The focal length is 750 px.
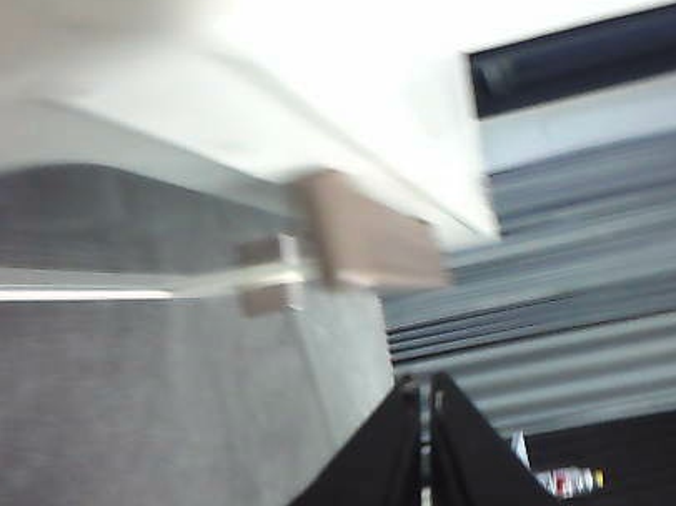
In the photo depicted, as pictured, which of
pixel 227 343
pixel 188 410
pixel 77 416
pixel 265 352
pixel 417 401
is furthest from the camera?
pixel 265 352

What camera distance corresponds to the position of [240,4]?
0.091 m

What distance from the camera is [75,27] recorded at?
0.288 feet

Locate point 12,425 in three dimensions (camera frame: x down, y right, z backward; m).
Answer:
(0.072, -0.136, -0.342)

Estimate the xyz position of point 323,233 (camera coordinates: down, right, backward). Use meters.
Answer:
(-0.004, -0.003, -0.164)

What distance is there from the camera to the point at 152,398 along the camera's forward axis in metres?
0.448

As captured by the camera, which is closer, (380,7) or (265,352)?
(380,7)

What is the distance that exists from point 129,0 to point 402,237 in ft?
0.485

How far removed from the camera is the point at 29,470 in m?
0.347

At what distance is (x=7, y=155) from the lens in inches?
5.05

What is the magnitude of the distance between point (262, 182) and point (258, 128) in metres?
0.040

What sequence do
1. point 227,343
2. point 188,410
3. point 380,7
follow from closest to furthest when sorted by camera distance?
point 380,7 < point 188,410 < point 227,343

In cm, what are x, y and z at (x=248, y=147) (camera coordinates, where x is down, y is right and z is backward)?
(-1.9, -1.6, -14.0)

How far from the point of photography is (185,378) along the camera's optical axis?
488 mm

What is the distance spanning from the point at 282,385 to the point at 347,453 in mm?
552

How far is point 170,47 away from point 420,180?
126 millimetres

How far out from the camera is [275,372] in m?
0.628

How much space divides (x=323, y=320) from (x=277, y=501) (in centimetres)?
22.7

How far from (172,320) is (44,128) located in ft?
1.242

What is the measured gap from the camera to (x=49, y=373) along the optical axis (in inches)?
14.53

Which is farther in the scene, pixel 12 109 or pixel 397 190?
pixel 397 190

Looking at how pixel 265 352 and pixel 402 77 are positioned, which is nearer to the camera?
pixel 402 77

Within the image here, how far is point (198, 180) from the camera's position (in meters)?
0.160
